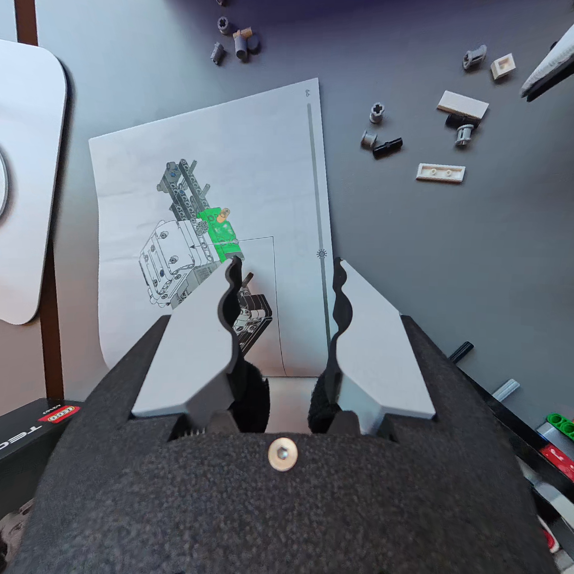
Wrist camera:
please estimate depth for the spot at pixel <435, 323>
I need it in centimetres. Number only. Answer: 14.9
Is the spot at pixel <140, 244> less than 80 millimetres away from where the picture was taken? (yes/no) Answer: No
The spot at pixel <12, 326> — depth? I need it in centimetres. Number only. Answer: 22.3
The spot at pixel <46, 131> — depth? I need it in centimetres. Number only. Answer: 18.9
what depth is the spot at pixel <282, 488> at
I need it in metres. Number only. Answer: 0.045
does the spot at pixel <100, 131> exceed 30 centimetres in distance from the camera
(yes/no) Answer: No
